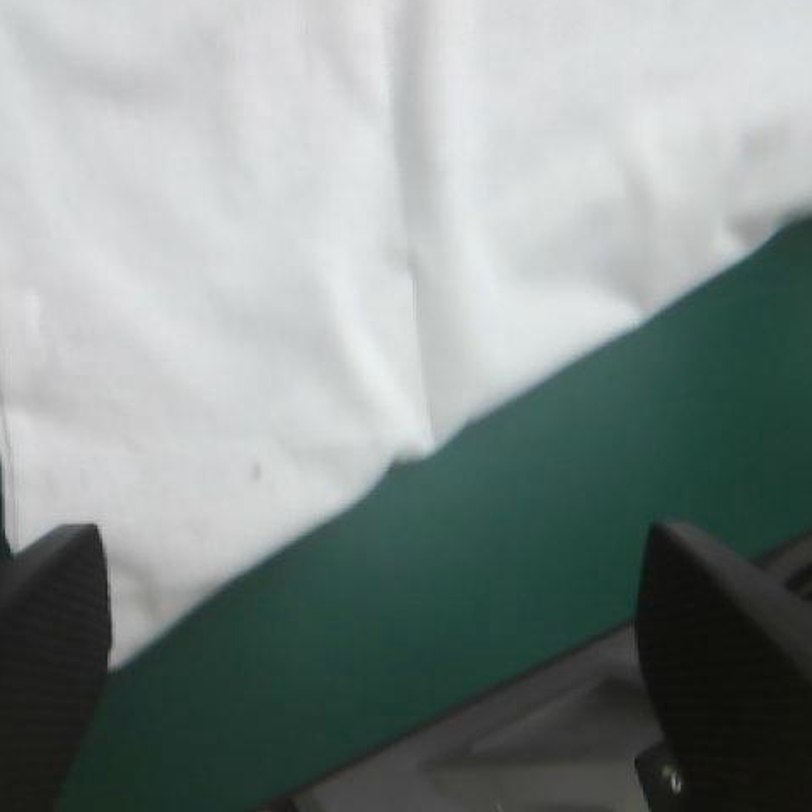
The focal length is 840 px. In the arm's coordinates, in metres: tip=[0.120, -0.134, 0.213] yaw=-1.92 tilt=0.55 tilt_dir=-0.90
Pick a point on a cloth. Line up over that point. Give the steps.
Cloth: pixel (290, 231)
Going straight down, the gripper lands at: (238, 514)
Gap right in the image ≈ 0.017 m
Gap up in the image ≈ 0.087 m
Image right, in the arm's axes = (cos(yaw), sin(yaw)) = (cos(-1.92), sin(-1.92)) = (-0.342, -0.940)
Image up, in the arm's axes = (-sin(yaw), cos(yaw)) = (0.940, -0.342)
Move = gap right × image right + gap up × image up = 0.017 × (-0.342, -0.940) + 0.087 × (0.940, -0.342) = (0.076, -0.046) m
Target = tip + move = (0.120, -0.134) + (0.076, -0.046) = (0.196, -0.180) m
Length of the move = √(0.076² + (-0.046)²) = 0.089 m
Lined up before the move (within 0.02 m)? 0.089 ≥ 0.02, so no
